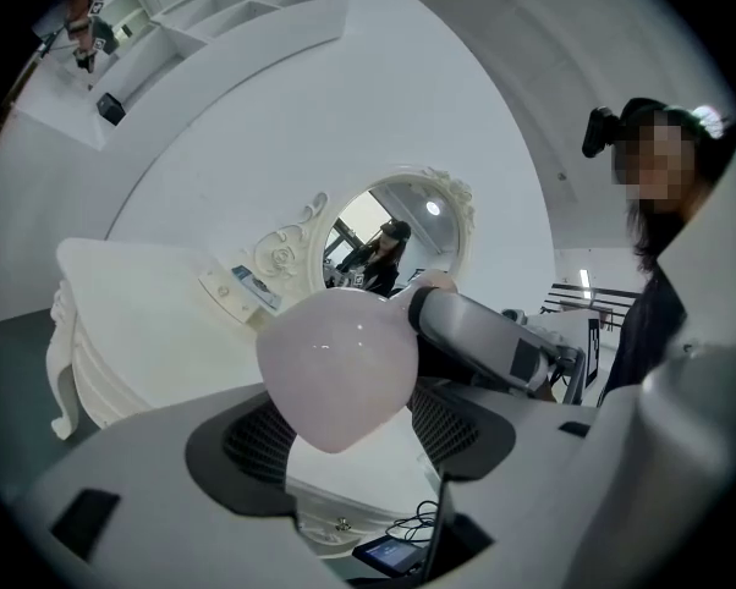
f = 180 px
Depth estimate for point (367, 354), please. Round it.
About 7 cm
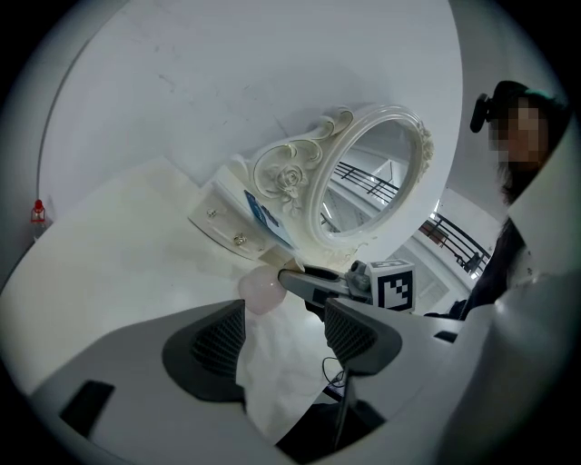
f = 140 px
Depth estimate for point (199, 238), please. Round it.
About 20 cm
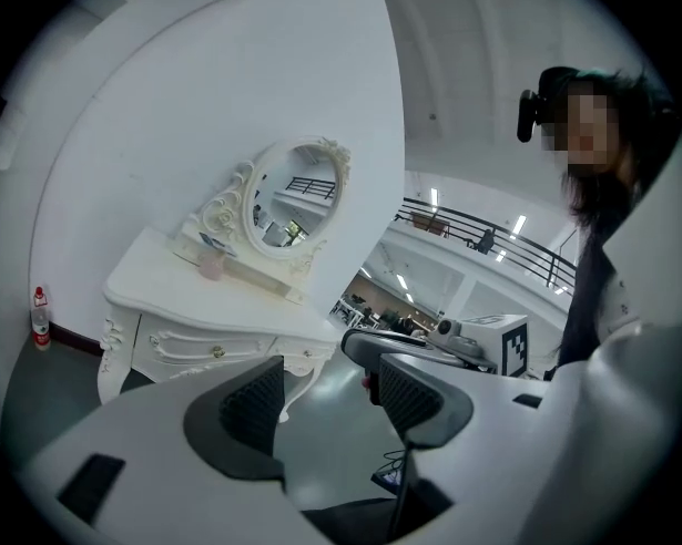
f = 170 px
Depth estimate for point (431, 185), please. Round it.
About 434 cm
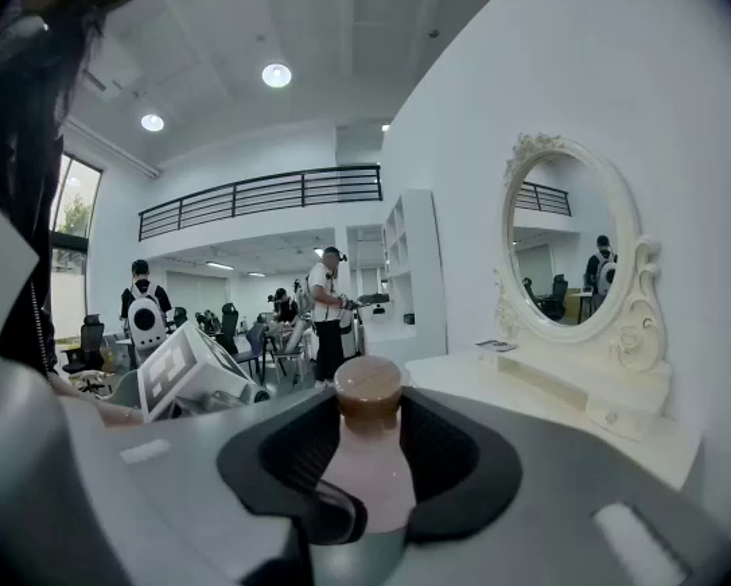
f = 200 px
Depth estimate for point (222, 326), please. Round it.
About 271 cm
